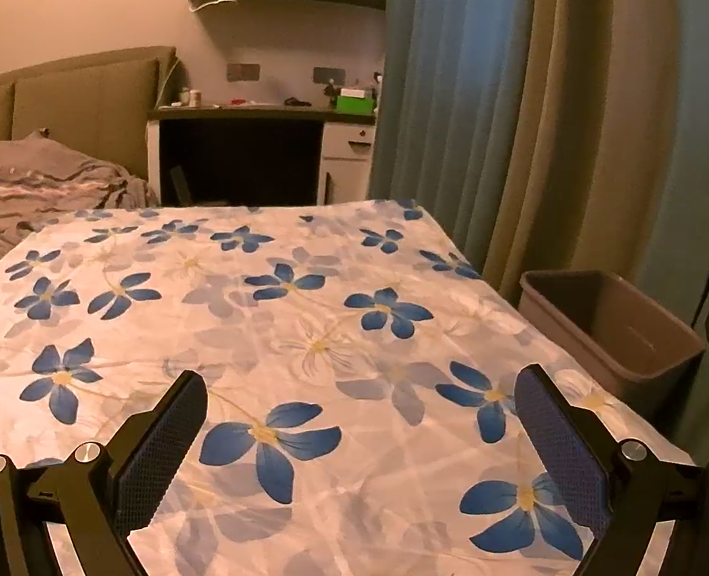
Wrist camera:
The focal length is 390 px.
Can you tell how far the spot at x=502, y=290 is from the camera?
=> 27.0 in
Can you tell how far the spot at x=472, y=445 is from the camera?
=> 10.8 in
Can you tell how far the spot at x=162, y=150 is from the camera?
=> 52.1 in
Can you tell how far the spot at x=262, y=521 is from the camera?
=> 7.9 in
Can you tell how far the spot at x=191, y=57 is from the camera?
=> 61.6 in
Can you tell how far the spot at x=232, y=259 is from the camera?
=> 20.3 in
Let me know the depth of the spot at x=608, y=267.
=> 20.8 in
how far between the spot at x=262, y=521 and the spot at x=472, y=445
=> 6.6 in
